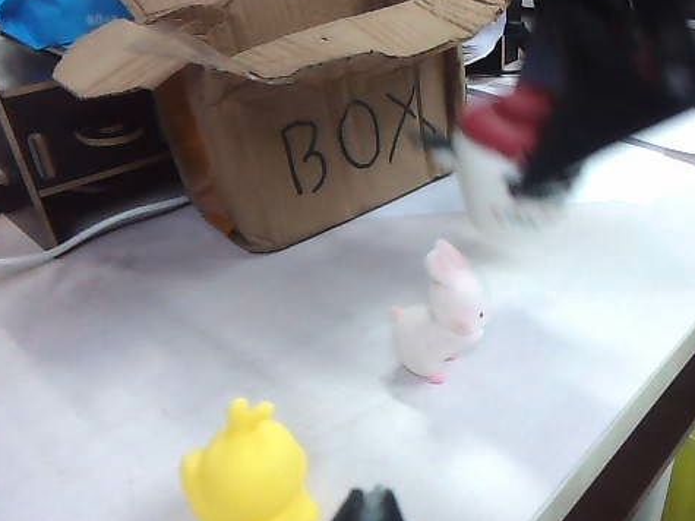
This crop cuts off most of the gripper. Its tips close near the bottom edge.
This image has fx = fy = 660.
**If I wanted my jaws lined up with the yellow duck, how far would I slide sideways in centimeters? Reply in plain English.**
I'd say 5.5 cm to the left.

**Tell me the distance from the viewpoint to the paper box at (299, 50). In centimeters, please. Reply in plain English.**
Approximately 34.8 cm.

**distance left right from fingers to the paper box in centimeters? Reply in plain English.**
It's 6.7 cm to the left.

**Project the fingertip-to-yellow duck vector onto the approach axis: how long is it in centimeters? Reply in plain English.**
About 9.2 cm along the axis.

